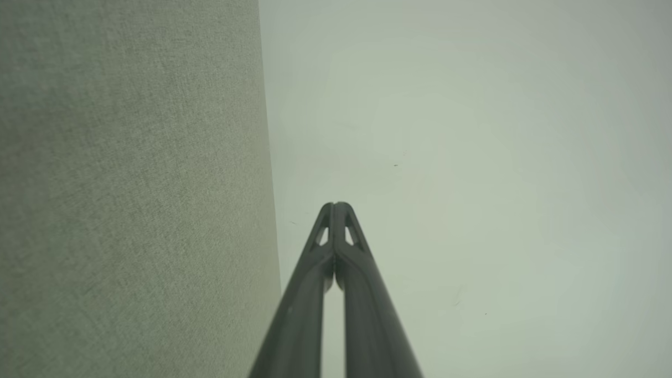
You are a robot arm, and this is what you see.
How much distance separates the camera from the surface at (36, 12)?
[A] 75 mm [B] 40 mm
A
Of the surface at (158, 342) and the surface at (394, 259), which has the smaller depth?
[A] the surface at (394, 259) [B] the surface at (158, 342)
B
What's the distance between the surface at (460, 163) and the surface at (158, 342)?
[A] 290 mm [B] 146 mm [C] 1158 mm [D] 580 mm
D
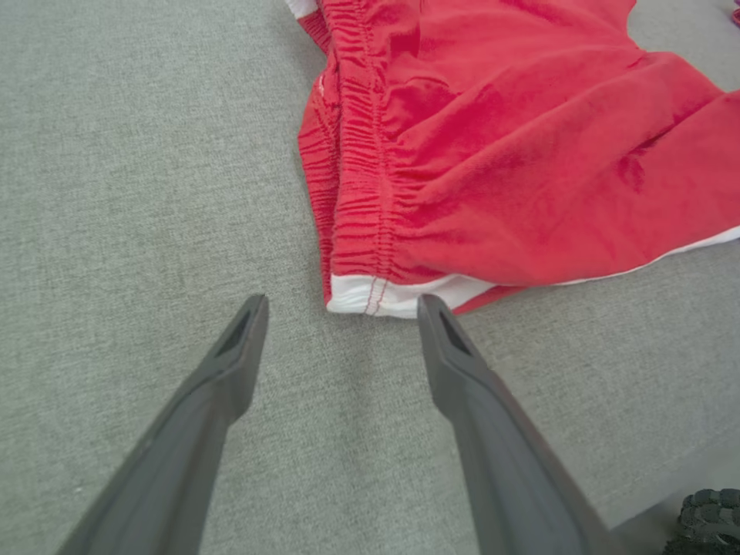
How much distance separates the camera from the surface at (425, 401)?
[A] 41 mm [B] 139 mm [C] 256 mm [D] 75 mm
B
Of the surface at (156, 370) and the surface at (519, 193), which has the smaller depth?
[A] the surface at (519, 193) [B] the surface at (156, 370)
B
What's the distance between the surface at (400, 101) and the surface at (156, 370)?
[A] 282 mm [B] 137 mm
B
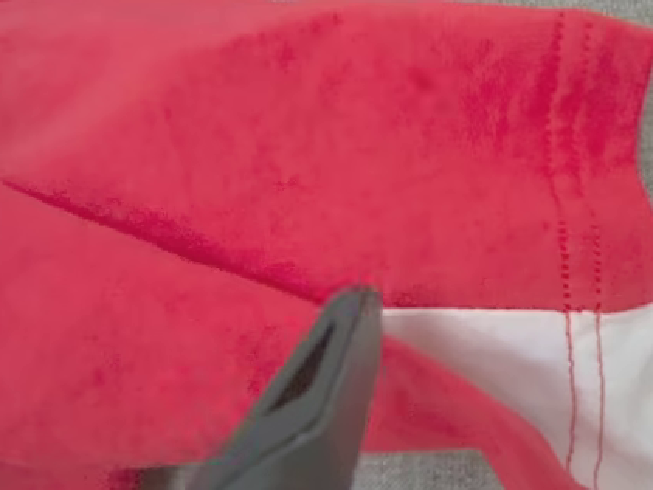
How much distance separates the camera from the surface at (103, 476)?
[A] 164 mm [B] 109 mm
A
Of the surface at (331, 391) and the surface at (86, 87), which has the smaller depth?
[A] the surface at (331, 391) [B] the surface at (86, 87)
A
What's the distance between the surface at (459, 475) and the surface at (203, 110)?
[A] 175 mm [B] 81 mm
B
